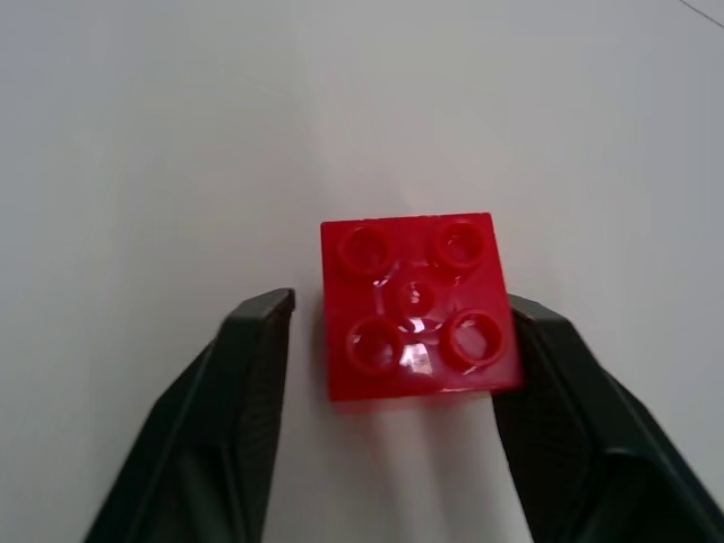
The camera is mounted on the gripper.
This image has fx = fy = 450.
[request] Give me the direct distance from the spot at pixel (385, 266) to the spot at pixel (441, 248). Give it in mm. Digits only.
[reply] 11
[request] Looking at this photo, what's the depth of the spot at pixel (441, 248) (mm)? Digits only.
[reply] 79
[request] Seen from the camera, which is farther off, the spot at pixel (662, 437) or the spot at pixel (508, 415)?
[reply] spot at pixel (508, 415)
